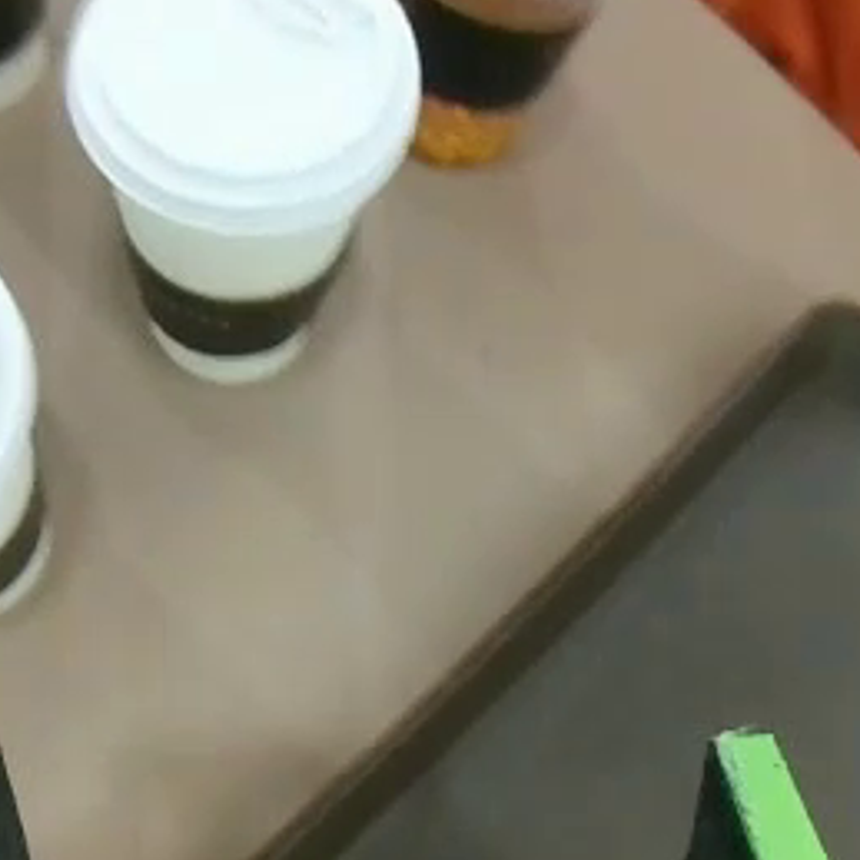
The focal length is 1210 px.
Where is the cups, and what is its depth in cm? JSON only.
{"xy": [244, 121], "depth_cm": 28.4}
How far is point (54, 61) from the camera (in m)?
0.471
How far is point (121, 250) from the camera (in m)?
0.449
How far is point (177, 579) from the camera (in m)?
0.416
